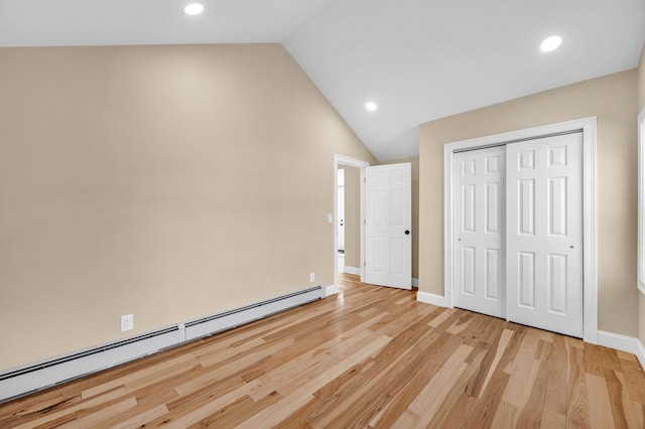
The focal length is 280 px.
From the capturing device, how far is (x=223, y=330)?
2.90 m

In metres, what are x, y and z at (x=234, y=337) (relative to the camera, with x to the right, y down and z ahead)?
(-0.86, 1.20, 2.75)

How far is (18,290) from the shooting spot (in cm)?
194

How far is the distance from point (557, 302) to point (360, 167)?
121 inches

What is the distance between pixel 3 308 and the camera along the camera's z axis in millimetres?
1895

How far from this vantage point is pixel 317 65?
3604 millimetres

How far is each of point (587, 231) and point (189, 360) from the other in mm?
3722

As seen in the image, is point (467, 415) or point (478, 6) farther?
point (478, 6)

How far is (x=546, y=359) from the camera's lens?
2.35 metres

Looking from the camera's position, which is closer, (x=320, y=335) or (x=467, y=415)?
(x=467, y=415)

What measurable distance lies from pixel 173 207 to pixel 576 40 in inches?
149

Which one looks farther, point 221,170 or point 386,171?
point 386,171

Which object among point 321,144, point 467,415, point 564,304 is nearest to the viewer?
point 467,415

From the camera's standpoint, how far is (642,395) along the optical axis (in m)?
1.88

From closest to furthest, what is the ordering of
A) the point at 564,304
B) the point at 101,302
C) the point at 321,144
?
the point at 101,302, the point at 564,304, the point at 321,144

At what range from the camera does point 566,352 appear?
8.02ft

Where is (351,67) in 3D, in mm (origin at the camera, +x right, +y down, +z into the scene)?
(351, -1791, 3451)

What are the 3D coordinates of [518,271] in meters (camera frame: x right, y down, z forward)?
(2.13, 0.62, 3.07)

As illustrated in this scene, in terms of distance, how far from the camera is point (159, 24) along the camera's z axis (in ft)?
7.26

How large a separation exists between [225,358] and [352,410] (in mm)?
1190

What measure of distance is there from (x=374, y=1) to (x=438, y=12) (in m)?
0.59

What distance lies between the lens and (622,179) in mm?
2469

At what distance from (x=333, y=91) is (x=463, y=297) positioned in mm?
3187
